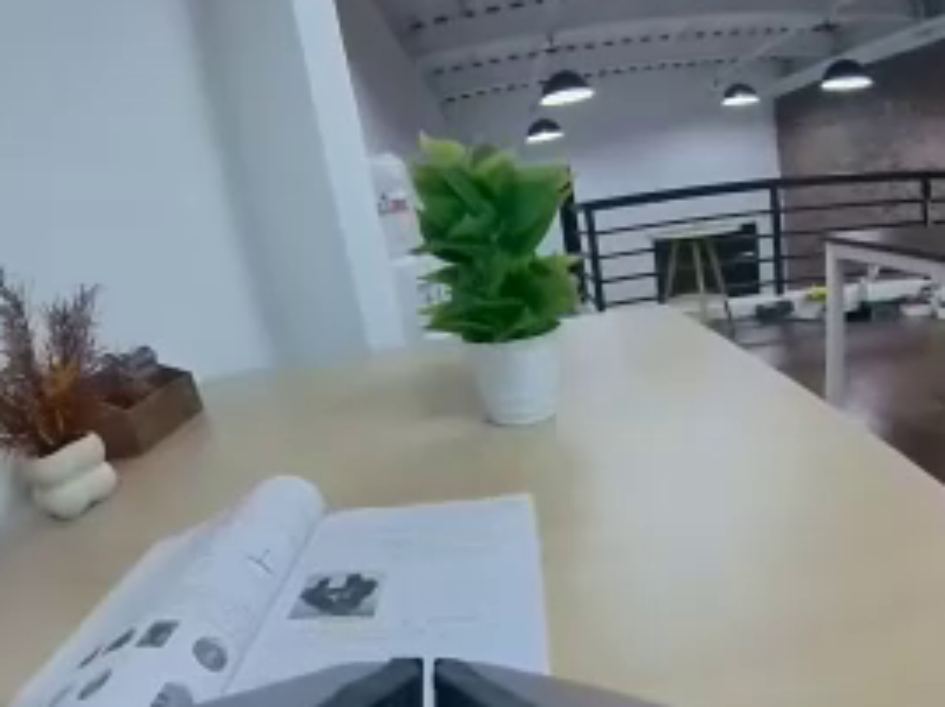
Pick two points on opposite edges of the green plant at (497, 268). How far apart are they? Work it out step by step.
Physical size ~ 18.3 cm
Endpoints: (487, 150), (504, 342)
Size in pixels = sqrt((504 - 487)**2 + (342 - 150)**2) = 193 px
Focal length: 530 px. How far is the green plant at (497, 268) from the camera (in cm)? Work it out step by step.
Distance = focal length * physical size / size in pixels = 530 * 18.3 / 193 = 50.3 cm
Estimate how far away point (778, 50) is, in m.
4.53
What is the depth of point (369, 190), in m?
1.80
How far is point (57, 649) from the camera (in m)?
0.31
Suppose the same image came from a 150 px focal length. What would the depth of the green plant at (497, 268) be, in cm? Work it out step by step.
Distance = focal length * physical size / size in pixels = 150 * 18.3 / 193 = 14.2 cm
